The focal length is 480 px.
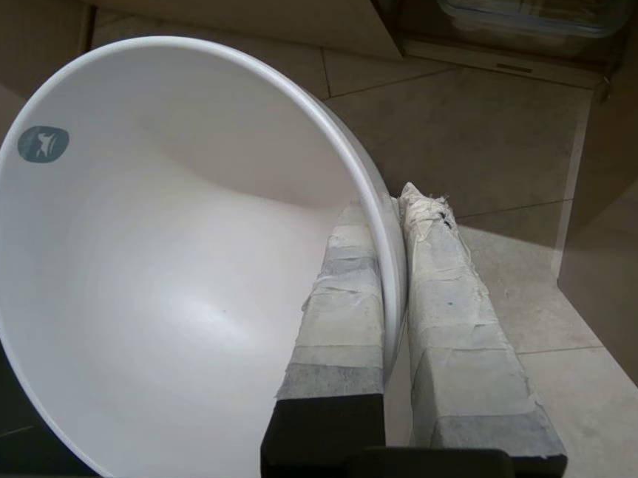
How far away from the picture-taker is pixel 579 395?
41.55 inches

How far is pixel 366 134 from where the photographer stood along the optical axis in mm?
1143

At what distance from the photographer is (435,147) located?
1096mm

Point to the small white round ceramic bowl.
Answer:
[172,262]

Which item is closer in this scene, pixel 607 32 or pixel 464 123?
pixel 607 32

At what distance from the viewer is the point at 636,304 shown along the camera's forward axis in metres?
0.53

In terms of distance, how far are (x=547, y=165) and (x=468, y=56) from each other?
0.978 ft

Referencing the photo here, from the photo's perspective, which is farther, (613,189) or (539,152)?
(539,152)

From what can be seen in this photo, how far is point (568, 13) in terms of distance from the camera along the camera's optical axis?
2.409 feet

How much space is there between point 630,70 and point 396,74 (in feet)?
1.70

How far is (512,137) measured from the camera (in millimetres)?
1039

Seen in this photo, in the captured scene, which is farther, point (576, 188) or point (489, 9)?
point (576, 188)

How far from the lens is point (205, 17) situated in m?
1.09

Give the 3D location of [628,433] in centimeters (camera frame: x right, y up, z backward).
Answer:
(70.0, -44.1, -102.5)

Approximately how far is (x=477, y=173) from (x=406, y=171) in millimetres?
164

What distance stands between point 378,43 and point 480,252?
518 mm

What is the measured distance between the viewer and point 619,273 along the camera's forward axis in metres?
0.60

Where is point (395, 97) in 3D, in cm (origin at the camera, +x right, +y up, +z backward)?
(18.1, 33.5, -111.4)
